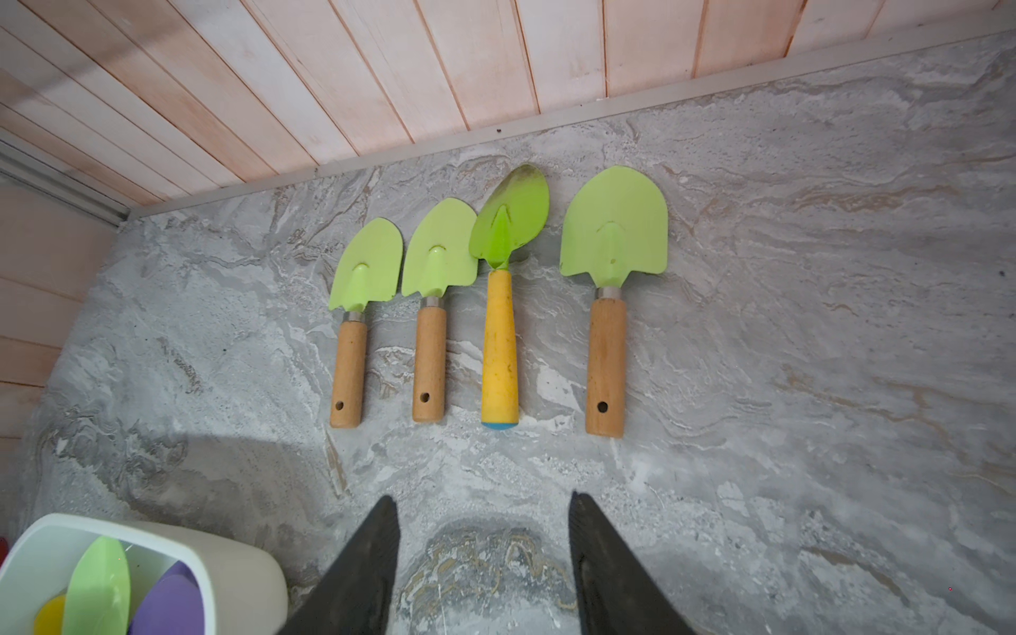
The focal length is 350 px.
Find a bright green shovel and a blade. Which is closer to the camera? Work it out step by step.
Bright green shovel: at (615, 219), depth ≈ 25.5 cm
Blade: at (365, 283), depth ≈ 31.2 cm
Compare the depths: 25.5 < 31.2
Closer to the camera: bright green shovel
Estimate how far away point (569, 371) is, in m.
0.246
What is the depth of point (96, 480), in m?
0.378
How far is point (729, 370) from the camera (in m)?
0.213
